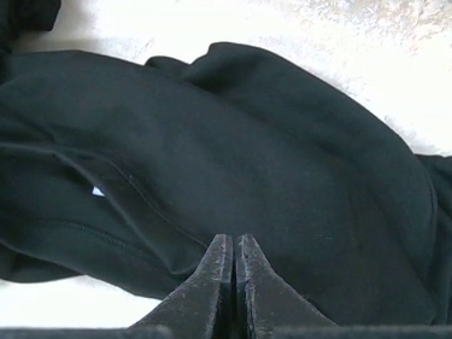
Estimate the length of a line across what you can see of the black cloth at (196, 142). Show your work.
Physical size ≈ 13.9 cm
Edges: (134, 292), (237, 45)
Apparent size = sqrt((237 - 134)^2 + (292 - 45)^2) = 268 px
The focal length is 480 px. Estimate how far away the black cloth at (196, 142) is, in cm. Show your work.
Distance from the camera = focal length * physical size / apparent size = 480 * 13.9 / 268 = 24.9 cm
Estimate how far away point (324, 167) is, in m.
0.227
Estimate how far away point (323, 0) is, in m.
0.281
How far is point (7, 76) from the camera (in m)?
0.274
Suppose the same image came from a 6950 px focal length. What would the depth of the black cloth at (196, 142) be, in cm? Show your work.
Distance from the camera = focal length * physical size / apparent size = 6950 * 13.9 / 268 = 360.5 cm
